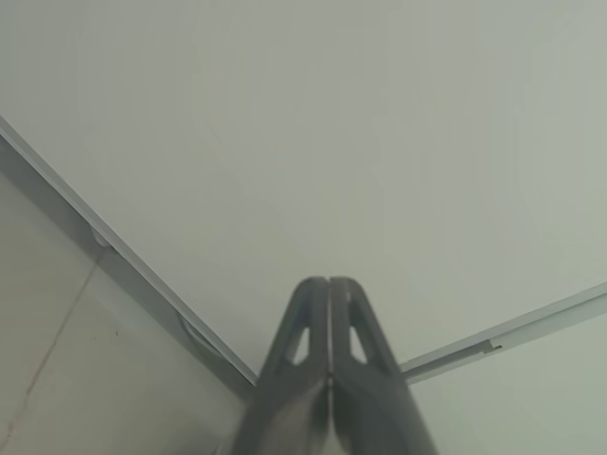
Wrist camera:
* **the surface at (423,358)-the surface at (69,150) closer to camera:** The surface at (69,150).
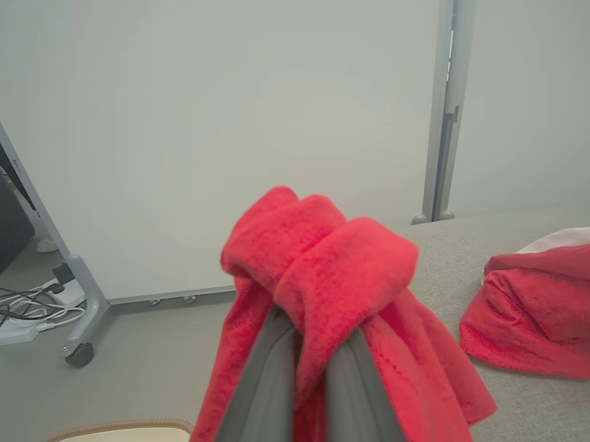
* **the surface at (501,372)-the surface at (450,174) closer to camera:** The surface at (501,372).
